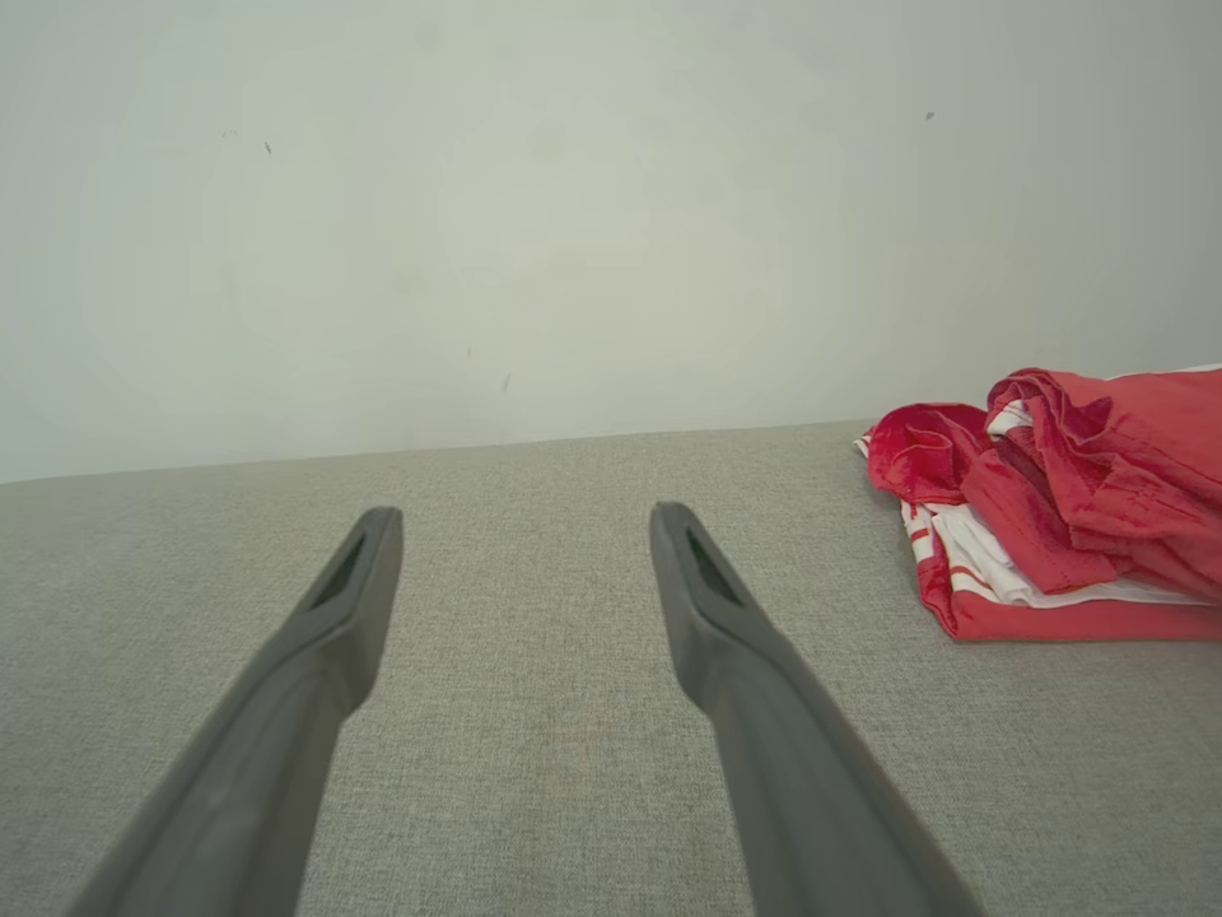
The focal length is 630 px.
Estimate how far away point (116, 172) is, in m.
0.59
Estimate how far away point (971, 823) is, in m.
0.19
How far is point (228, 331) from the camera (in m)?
0.65
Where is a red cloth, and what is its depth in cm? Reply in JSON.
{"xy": [1172, 482], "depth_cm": 23.2}
